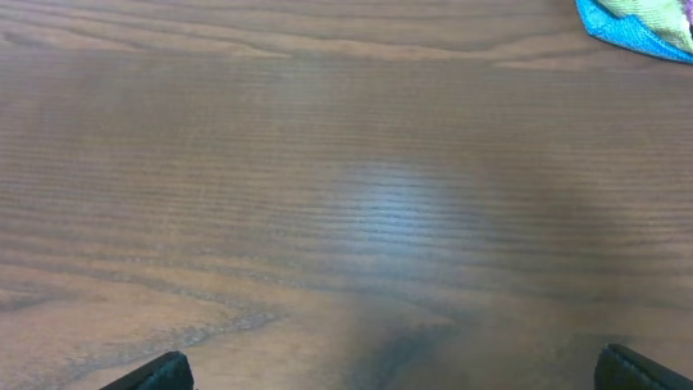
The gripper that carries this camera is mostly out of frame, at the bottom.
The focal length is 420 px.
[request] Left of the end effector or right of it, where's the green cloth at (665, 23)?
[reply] right
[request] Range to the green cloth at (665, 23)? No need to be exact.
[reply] 26 cm
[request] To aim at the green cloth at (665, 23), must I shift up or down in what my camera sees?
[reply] up
